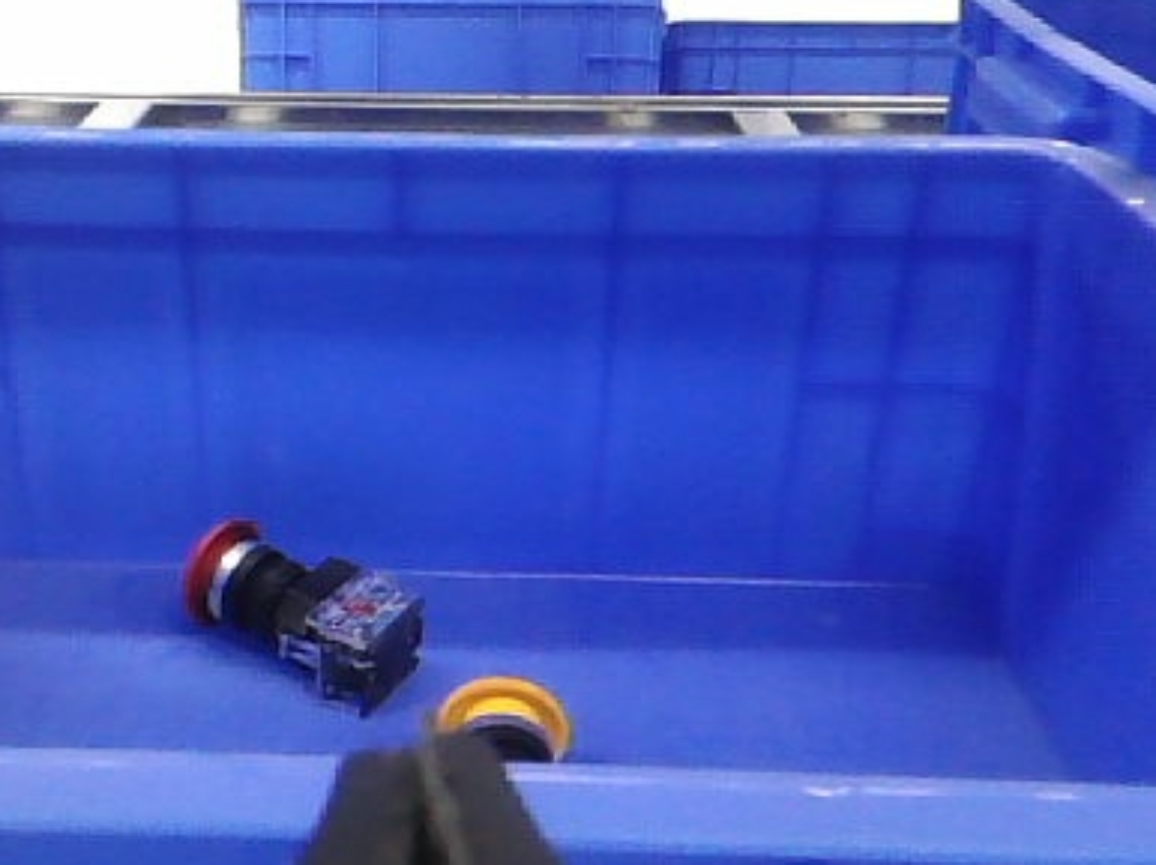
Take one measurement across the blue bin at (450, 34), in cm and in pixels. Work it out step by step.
Physical span ≈ 41.4 cm
Opposite edges: (243, 31), (659, 35)
Span in pixels = √((659 - 243)² + (35 - 31)²) = 416 px
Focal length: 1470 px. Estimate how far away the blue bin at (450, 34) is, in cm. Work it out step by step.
Distance = focal length · physical span / span in pixels = 1470 · 41.4 / 416 = 146.3 cm
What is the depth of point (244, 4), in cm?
147.5
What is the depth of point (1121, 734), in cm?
40.1
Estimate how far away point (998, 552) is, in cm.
48.9
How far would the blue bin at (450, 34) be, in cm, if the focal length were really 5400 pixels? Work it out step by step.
Distance = focal length · physical span / span in pixels = 5400 · 41.4 / 416 = 537.4 cm
